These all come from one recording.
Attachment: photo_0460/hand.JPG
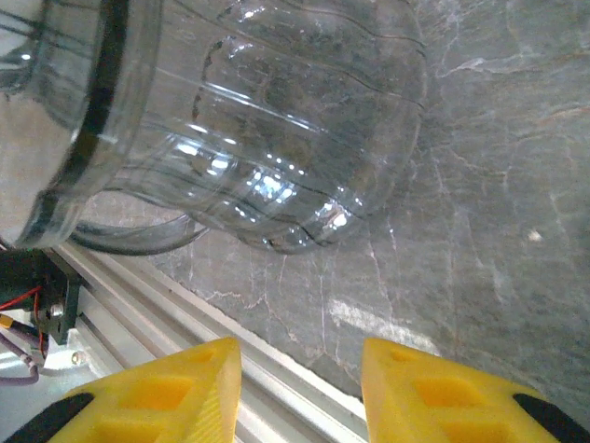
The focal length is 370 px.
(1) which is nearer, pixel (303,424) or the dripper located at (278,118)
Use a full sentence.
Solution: In the depth comparison of pixel (303,424) and the dripper located at (278,118), the closer one is the dripper located at (278,118).
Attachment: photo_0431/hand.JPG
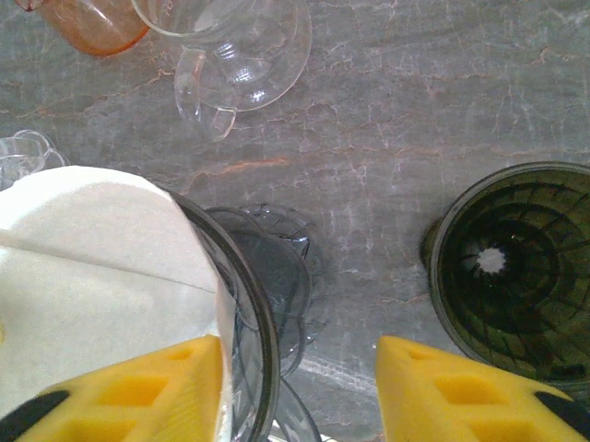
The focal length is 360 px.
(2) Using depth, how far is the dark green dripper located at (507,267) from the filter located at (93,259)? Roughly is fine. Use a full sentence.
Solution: The straight-line distance between the dark green dripper located at (507,267) and the filter located at (93,259) is 24 cm.
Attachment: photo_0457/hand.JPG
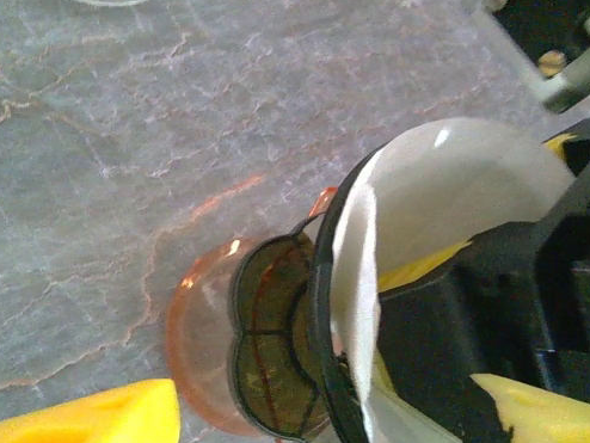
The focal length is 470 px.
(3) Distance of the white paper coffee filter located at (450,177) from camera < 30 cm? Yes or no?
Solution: Yes
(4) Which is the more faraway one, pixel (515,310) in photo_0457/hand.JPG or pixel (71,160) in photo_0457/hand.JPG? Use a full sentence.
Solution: Given pixel (515,310) in photo_0457/hand.JPG and pixel (71,160) in photo_0457/hand.JPG, the farther one from the lens is pixel (71,160) in photo_0457/hand.JPG.
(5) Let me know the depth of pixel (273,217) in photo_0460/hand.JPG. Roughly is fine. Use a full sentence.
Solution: The estimated depth of pixel (273,217) in photo_0460/hand.JPG from the camera is 11 cm.
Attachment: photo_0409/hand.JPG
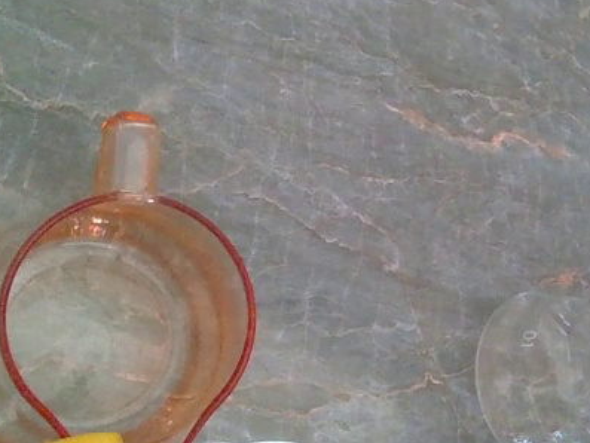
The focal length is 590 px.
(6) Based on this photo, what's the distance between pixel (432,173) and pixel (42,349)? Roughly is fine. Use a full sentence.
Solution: distance from pixel (432,173) to pixel (42,349) is roughly 24 cm
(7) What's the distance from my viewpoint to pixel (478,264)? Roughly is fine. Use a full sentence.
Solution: The distance between the lens and pixel (478,264) is 37 cm.
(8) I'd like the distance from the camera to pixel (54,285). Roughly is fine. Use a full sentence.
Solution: The distance between the lens and pixel (54,285) is 25 cm.
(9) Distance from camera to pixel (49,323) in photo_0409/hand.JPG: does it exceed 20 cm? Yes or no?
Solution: Yes
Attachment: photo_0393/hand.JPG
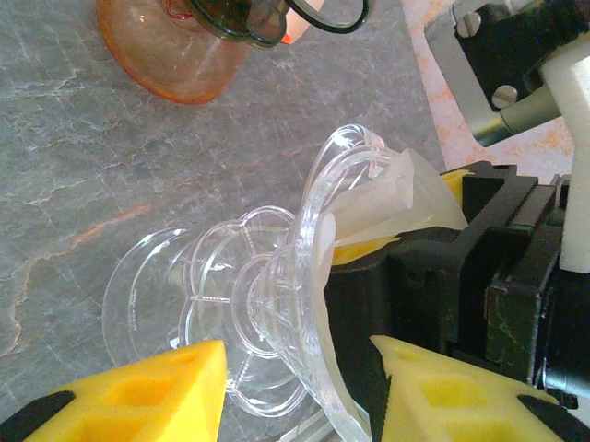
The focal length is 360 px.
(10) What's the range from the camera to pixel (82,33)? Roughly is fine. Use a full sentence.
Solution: The z-distance from the camera to pixel (82,33) is 24 cm.
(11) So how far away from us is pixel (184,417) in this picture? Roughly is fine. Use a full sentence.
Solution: The camera sees pixel (184,417) at a depth of 6 cm.
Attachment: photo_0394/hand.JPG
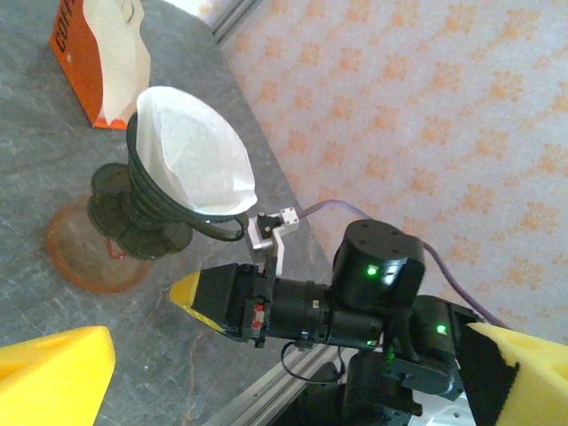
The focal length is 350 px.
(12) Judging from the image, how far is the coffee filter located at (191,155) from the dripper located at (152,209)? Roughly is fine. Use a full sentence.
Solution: A string stretched from the coffee filter located at (191,155) to the dripper located at (152,209) would measure 5 cm.
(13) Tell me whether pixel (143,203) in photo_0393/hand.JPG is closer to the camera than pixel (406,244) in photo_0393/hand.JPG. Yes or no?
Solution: No
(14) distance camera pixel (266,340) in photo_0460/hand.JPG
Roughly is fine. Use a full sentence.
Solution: The scene depth at pixel (266,340) in photo_0460/hand.JPG is 17 cm.
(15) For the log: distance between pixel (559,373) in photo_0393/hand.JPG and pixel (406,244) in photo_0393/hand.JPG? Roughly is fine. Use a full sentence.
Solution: A string stretched from pixel (559,373) in photo_0393/hand.JPG to pixel (406,244) in photo_0393/hand.JPG would measure 5 cm.
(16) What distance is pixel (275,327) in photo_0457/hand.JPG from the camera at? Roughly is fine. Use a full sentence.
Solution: From where the picture was taken, pixel (275,327) in photo_0457/hand.JPG is about 17 cm away.
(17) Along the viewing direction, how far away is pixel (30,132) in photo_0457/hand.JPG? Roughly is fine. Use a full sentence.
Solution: The range from the camera to pixel (30,132) in photo_0457/hand.JPG is 24 cm.
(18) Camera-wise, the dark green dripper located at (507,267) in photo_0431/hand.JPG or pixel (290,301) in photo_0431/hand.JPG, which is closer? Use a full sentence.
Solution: Comparing the dark green dripper located at (507,267) in photo_0431/hand.JPG and pixel (290,301) in photo_0431/hand.JPG, the smaller distance from the camera belongs to pixel (290,301) in photo_0431/hand.JPG.
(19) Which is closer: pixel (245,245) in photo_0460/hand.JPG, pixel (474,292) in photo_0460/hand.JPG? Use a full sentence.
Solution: Comparing pixel (245,245) in photo_0460/hand.JPG with pixel (474,292) in photo_0460/hand.JPG, the nearer to the camera is pixel (474,292) in photo_0460/hand.JPG.
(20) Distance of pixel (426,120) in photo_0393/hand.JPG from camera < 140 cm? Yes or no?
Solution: Yes
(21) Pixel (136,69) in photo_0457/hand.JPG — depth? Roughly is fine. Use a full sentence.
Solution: Pixel (136,69) in photo_0457/hand.JPG has a depth from the camera of 27 cm.
